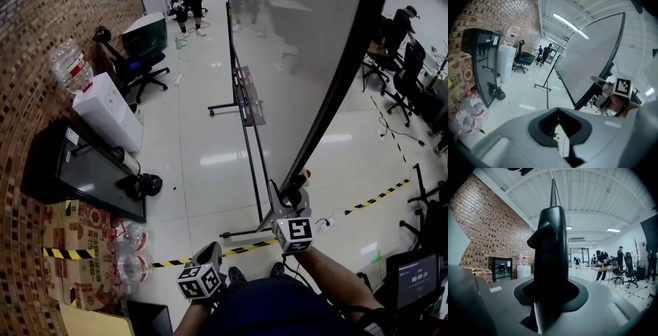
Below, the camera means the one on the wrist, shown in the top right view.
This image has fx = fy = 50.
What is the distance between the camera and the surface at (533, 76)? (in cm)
The camera is 181 cm from the surface at (533, 76).
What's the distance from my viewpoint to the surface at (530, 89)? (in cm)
The depth is 126 cm.
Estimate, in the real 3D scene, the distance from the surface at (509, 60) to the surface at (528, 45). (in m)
Just about 2.15 m.
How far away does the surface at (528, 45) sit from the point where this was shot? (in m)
Estimated at 2.25 m.
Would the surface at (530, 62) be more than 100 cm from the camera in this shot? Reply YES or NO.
YES
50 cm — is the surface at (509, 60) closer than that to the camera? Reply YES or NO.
NO
